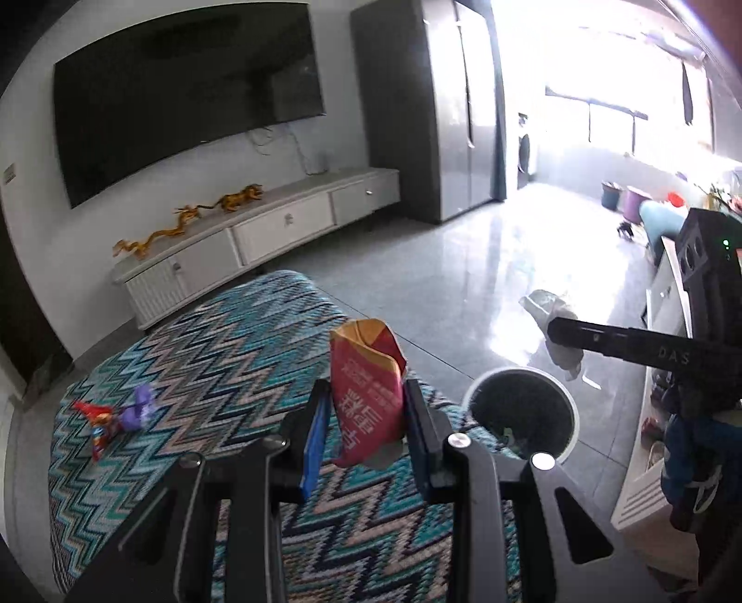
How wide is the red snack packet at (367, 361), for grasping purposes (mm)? roughly 28 millimetres
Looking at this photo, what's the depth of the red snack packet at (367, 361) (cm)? Depth: 11.2 centimetres.
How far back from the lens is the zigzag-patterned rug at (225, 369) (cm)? 33.6 centimetres or so.
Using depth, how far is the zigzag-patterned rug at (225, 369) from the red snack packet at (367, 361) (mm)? Just about 296 millimetres.
